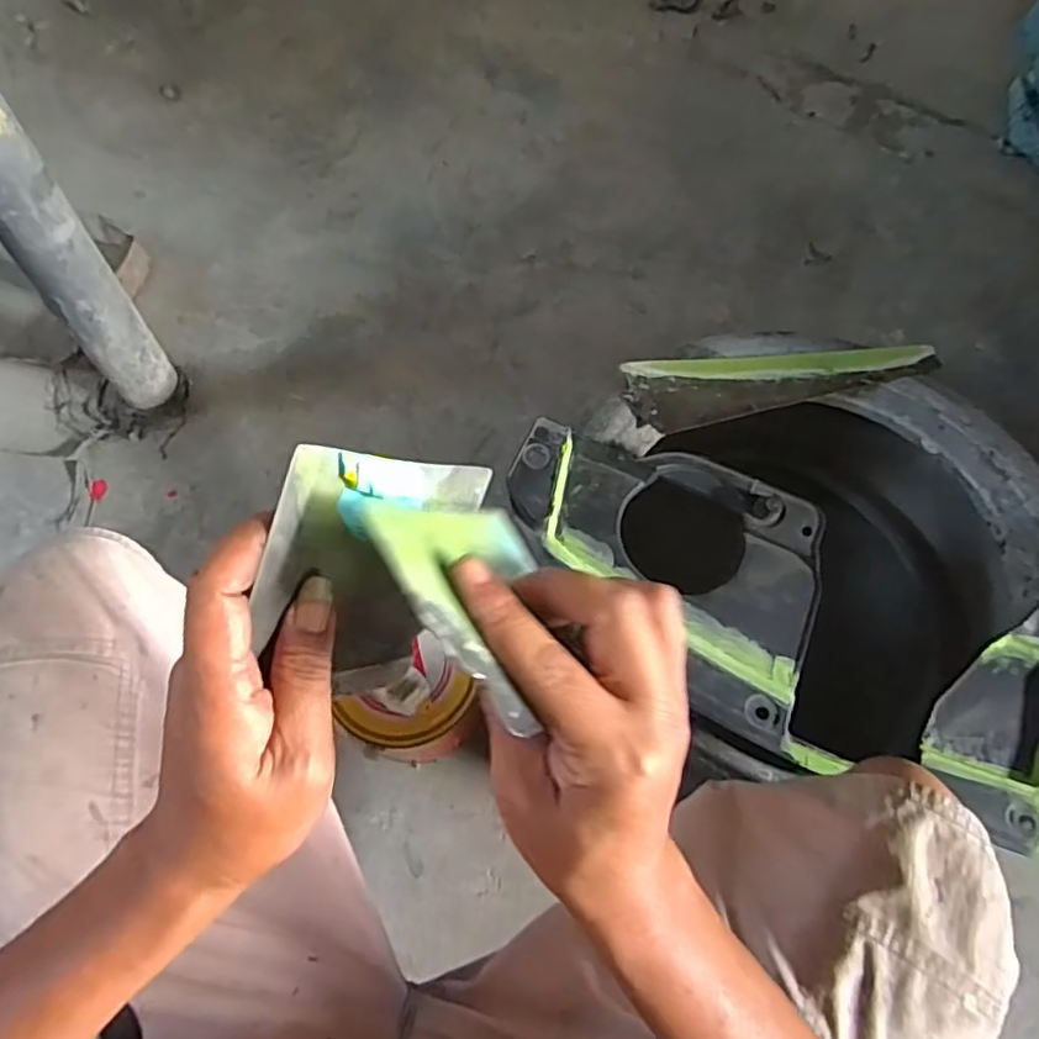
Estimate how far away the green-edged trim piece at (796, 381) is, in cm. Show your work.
Edge pixels: (625, 385), (937, 367)
True size ≈ 33.0 cm
Size in the image = √((937 − 625)² + (385 − 367)²) = 313 px
Focal length ≈ 730 px
Depth = focal length × true size ÷ size in the image = 730 × 33.0 ÷ 313 = 77.0 cm
